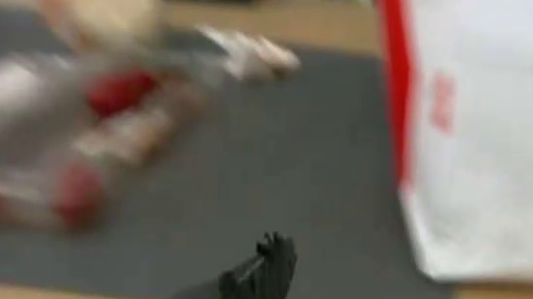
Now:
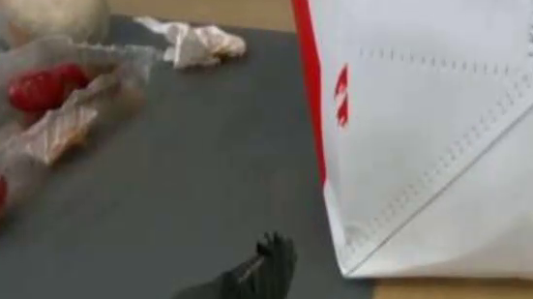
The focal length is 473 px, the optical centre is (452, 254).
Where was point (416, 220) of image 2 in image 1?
[504, 224]
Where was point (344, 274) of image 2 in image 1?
[429, 275]
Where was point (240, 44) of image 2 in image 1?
[294, 60]
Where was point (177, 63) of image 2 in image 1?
[236, 73]
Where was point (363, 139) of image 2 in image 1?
[459, 145]
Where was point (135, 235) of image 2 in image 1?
[219, 233]
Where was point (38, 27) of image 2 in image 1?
[104, 35]
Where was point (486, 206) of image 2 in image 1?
out of view
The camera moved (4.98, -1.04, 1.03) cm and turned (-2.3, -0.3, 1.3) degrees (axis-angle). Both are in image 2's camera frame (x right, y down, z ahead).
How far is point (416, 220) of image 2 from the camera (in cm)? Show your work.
In image 1: (504, 224)
Lens distortion: small, but non-square pixels can throw off triangulation
Depth ≈ 25.4 cm
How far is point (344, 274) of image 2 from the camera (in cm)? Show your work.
In image 1: (429, 275)
Lens distortion: small
With the camera's turn undone = (429, 275) rotated by (2.3, 0.3, -1.3) degrees = (432, 256)
Disparity in x = 432 − 344 = 88 px
Pixels from centre = 432 − 452 = -20 px
Depth = (focal length × move right − pixels from centre × move ahead) / disparity = (473 × 4.98 − (-20) × 1.03) / 88 = (2355.54 − (-20.6)) / 88 = 2376.14 / 88 = 27.0 cm
